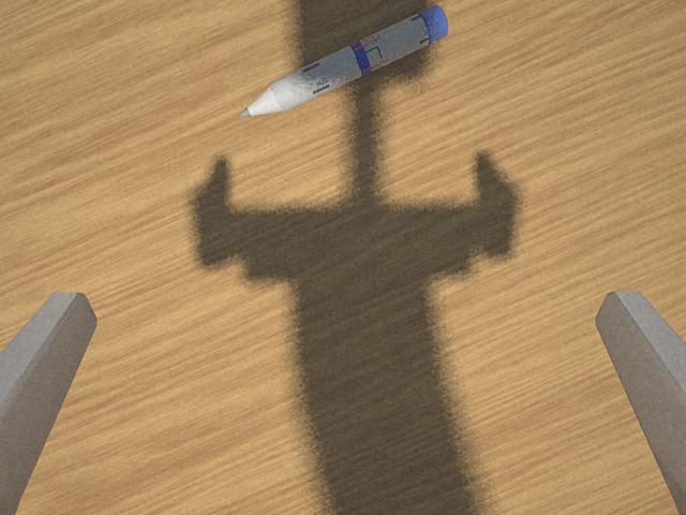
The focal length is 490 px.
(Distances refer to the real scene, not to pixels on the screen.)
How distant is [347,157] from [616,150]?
15.1 cm

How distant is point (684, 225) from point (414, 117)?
0.172m

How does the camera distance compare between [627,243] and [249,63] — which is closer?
[249,63]

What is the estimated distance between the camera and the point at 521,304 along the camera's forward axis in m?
0.285

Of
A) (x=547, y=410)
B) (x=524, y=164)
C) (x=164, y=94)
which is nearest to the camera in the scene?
(x=164, y=94)

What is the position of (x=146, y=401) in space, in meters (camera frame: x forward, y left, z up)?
(0.278, 0.112, -0.082)

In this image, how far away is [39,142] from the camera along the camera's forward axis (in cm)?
24.6

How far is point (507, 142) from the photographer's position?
26.6 centimetres

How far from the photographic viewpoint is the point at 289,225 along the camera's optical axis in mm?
265

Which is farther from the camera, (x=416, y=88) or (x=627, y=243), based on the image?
(x=627, y=243)

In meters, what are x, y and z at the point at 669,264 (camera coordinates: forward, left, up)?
(0.288, -0.193, -0.004)

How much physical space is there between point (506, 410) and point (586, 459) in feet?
0.217

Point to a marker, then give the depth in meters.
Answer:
(352, 62), 0.236 meters

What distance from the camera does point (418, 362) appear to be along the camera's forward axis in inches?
11.30

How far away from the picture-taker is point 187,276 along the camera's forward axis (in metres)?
0.266

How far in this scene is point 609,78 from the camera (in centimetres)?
26.4

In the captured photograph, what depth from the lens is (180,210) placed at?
10.18 inches

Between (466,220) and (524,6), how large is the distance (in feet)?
0.373
